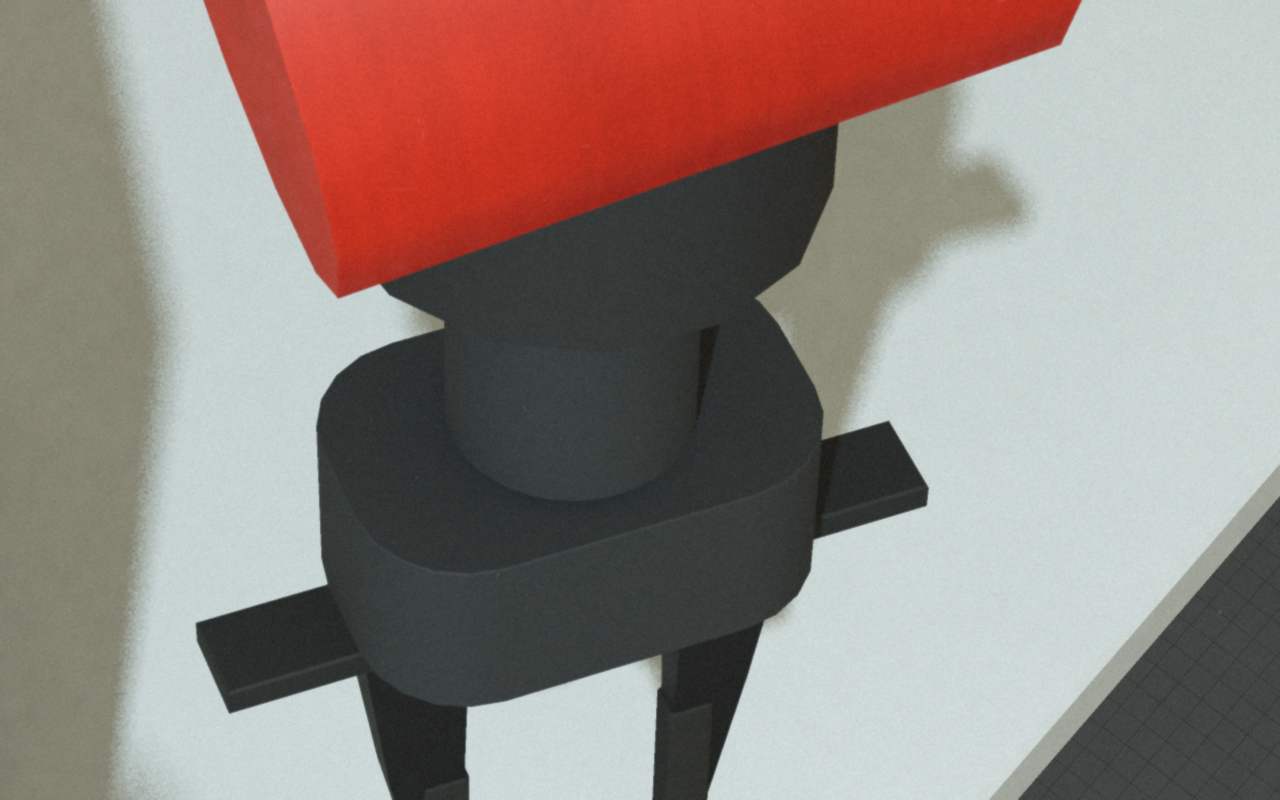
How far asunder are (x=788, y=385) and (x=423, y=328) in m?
0.287

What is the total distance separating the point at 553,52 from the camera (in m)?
0.649

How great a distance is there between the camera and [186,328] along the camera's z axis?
1073 mm

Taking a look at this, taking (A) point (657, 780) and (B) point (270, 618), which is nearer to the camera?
(B) point (270, 618)

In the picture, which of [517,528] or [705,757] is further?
[705,757]

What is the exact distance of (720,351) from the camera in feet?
2.627

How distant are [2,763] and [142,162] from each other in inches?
5.97

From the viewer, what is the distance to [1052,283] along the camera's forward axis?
107.4cm

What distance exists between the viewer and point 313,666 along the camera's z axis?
2.614 feet

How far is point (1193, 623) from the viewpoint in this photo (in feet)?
6.466

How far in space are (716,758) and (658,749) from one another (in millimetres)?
11

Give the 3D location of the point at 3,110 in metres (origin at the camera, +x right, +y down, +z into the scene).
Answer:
(-0.150, -0.068, 1.098)

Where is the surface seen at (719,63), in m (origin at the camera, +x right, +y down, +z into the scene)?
(0.011, -0.048, 0.662)

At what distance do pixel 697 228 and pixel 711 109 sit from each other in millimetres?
39

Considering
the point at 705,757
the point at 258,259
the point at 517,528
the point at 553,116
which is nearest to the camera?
the point at 553,116

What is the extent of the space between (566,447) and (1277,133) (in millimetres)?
370

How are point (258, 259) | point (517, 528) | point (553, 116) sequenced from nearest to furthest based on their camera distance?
1. point (553, 116)
2. point (517, 528)
3. point (258, 259)

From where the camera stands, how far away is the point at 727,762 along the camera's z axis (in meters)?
1.026

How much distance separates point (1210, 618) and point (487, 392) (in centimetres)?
124.3

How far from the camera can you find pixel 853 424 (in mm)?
1060

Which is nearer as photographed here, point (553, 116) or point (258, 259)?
point (553, 116)

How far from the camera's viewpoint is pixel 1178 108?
3.585ft

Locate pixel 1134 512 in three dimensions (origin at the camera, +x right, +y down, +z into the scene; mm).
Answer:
(111, 25, 1049)
